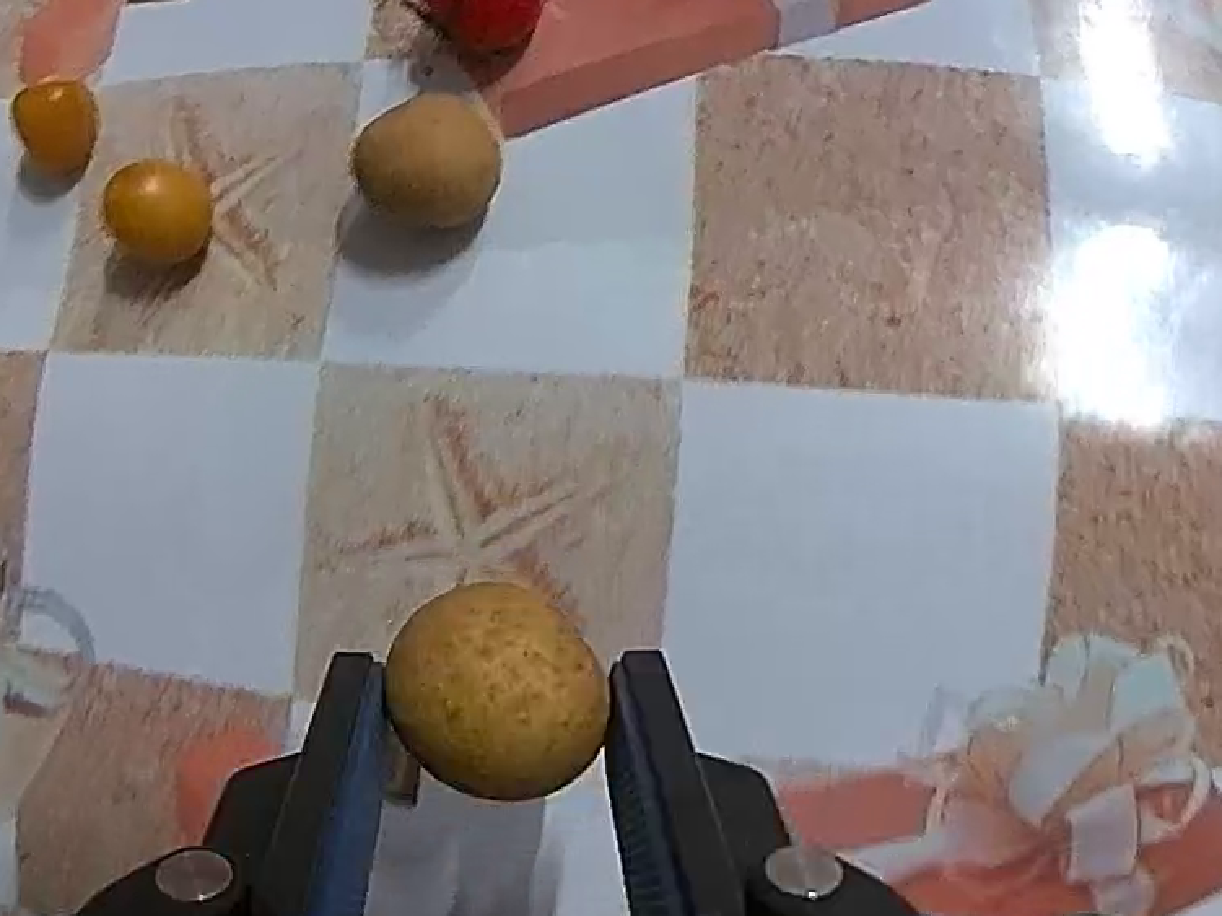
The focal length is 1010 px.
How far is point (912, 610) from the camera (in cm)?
15.7
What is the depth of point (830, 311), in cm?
16.6
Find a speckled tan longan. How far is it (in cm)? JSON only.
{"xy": [495, 690], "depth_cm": 11.0}
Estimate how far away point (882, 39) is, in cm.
16.9
